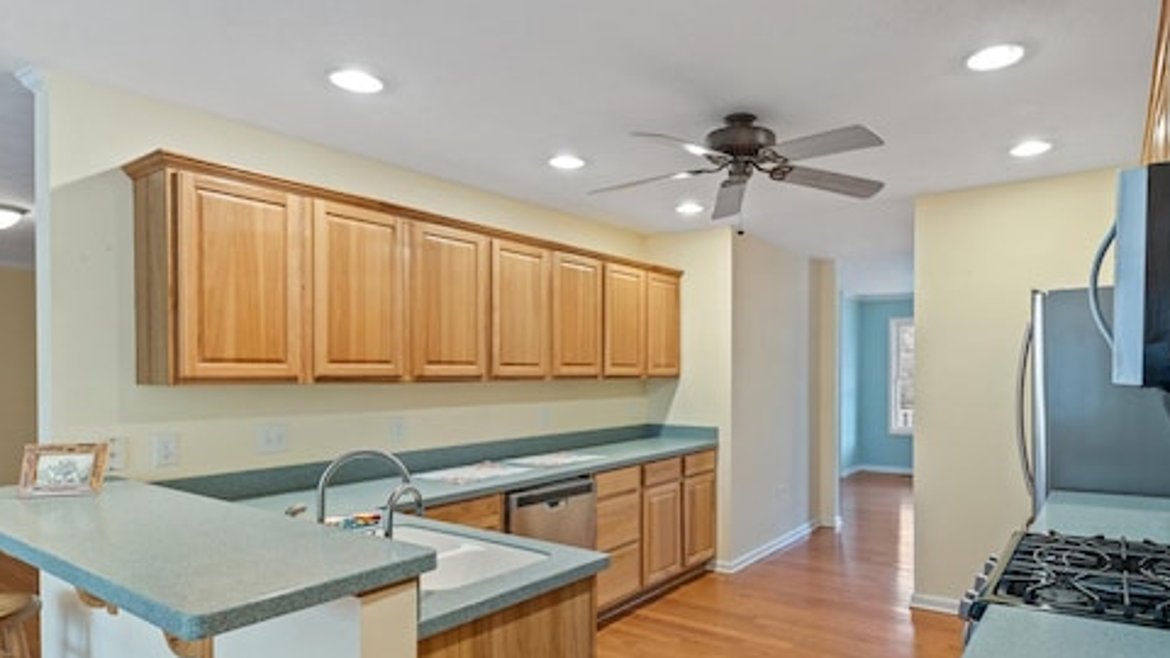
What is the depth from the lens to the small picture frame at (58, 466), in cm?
202.5
